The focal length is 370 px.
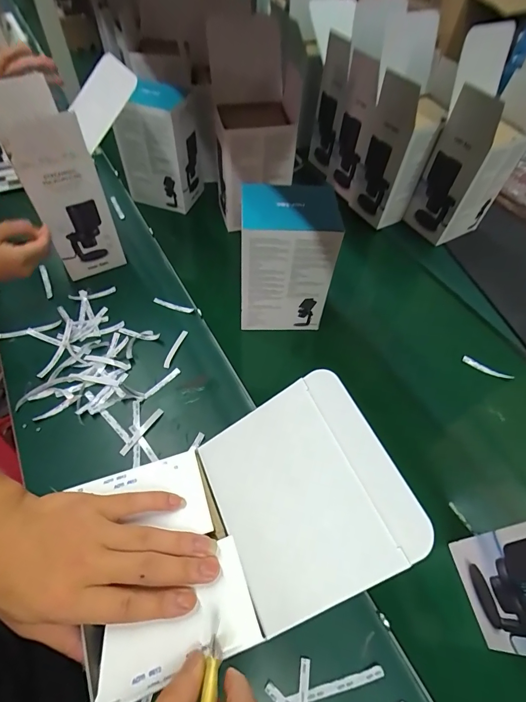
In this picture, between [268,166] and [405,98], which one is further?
[268,166]

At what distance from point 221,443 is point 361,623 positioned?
0.31 m

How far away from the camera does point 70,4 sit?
140.0cm

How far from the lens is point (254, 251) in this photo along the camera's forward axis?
540 millimetres

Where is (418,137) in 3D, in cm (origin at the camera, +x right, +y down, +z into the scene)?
(30.6, -42.1, 72.0)

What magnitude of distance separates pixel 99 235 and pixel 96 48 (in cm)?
122.1

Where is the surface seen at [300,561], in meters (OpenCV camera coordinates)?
(0.026, 0.148, 0.256)

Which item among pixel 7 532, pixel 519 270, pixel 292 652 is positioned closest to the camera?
pixel 7 532

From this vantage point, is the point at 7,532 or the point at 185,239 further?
the point at 185,239

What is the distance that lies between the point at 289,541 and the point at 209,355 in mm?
427

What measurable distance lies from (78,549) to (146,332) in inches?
18.15

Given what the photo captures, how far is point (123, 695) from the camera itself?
0.754 ft

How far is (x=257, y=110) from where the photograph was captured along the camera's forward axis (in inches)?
26.58

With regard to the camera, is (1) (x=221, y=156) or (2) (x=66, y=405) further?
(1) (x=221, y=156)

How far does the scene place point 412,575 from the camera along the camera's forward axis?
0.60 meters

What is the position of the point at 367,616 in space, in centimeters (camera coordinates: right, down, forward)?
(12.4, 31.4, 43.2)

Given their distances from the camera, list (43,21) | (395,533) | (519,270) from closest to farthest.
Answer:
(395,533), (43,21), (519,270)

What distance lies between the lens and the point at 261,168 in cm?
74.6

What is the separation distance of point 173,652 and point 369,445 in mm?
190

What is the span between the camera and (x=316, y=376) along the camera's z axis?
293 millimetres

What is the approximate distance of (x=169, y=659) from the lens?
0.24 metres

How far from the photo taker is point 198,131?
0.82 metres

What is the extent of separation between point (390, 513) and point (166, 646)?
174 mm
